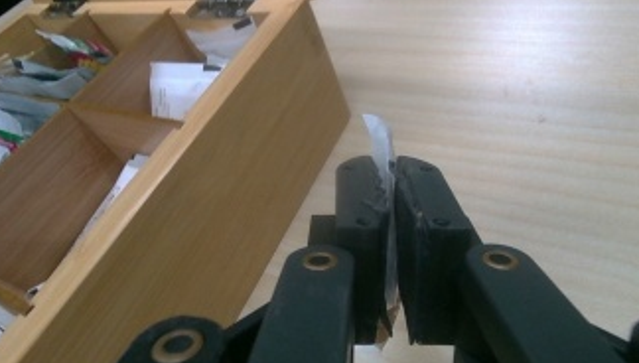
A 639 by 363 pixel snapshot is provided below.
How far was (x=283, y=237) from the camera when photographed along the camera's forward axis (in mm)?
202

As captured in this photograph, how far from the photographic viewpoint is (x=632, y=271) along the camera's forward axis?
146 mm

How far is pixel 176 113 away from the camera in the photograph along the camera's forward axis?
0.673 feet

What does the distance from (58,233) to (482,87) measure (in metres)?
0.215

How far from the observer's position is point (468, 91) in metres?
0.222

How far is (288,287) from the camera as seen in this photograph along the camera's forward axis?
66 millimetres

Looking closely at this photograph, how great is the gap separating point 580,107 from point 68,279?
215 millimetres

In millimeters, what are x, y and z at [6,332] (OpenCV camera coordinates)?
(-83, 40, 119)

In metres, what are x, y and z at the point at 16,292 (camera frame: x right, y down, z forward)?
(-0.088, 0.032, 0.130)

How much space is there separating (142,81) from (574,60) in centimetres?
22.0

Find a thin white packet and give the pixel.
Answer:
[381,156]

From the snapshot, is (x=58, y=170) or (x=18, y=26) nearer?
(x=58, y=170)

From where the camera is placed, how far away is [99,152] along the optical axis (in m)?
0.203

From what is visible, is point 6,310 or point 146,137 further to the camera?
point 146,137

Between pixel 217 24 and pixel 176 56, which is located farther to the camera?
pixel 176 56

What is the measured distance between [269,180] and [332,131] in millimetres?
53

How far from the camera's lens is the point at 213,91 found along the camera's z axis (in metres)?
0.159

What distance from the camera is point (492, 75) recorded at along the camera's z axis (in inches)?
8.84
